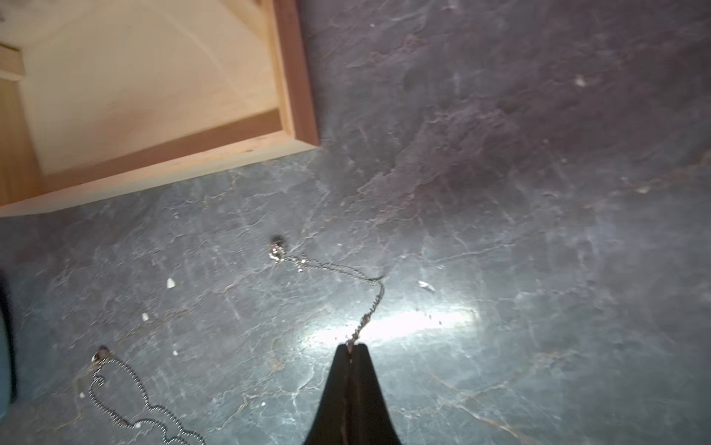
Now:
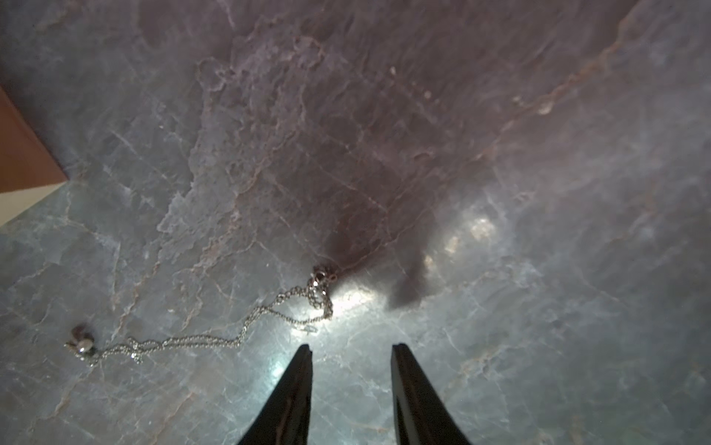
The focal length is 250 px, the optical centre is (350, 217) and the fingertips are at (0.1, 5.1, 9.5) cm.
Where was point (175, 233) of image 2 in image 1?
[367, 196]
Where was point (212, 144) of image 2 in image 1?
[415, 151]
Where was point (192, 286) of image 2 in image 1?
[361, 232]
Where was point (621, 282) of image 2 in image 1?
[679, 329]
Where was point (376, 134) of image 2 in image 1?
[522, 173]
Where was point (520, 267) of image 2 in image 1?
[600, 292]
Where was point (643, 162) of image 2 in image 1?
[709, 244]
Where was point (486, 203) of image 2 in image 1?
[585, 238]
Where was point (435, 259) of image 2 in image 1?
[537, 266]
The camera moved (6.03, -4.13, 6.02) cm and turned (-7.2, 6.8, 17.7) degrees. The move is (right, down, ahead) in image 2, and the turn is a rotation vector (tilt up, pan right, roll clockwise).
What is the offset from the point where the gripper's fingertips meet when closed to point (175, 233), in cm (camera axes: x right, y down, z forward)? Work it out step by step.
Same point in image 1: (367, 196)
Lens distortion: small
With the camera's turn undone = (367, 196) rotated by (7.2, -6.8, -17.7) degrees = (326, 165)
Disparity in x = 326 - 175 = 151 px
Pixels from centre = 326 - 350 = -24 px
Depth = (focal length × move right - pixels from centre × move ahead) / disparity = (250 × 6.03 - (-24) × 6.02) / 151 = (1507.5 - (-144.48)) / 151 = 1651.98 / 151 = 10.9 cm
Right of the camera = (x - centre x) × depth / focal length = (175 - 350) × 10.9 / 250 = -7.6 cm
Down from the camera = (y - centre y) × depth / focal length = (233 - 217) × 10.9 / 250 = 0.7 cm
Offset = (right, down, depth) - fingertips = (-7.6, 0.7, 10.9) - (0.1, 5.1, 9.5) = (-7.7, -4.4, 1.4) cm
Would closing now pinch that exact spot? no
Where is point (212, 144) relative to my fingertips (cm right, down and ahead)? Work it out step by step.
Same point in image 1: (415, 151)
Lens distortion: small
With the camera's turn undone = (415, 151) rotated by (7.2, -6.8, -17.7) degrees = (358, 105)
Disparity in x = 358 - 212 = 146 px
Pixels from centre = 358 - 350 = 8 px
Depth = (focal length × move right - pixels from centre × move ahead) / disparity = (250 × 6.03 - 8 × 6.02) / 146 = (1507.5 - 48.16) / 146 = 1459.34 / 146 = 10.0 cm
Right of the camera ≈ -5.6 cm
Down from the camera ≈ -2.7 cm
Offset = (right, down, depth) - fingertips = (-5.6, -2.7, 10.0) - (0.1, 5.1, 9.5) = (-5.7, -7.8, 0.5) cm
Would closing now pinch that exact spot? no
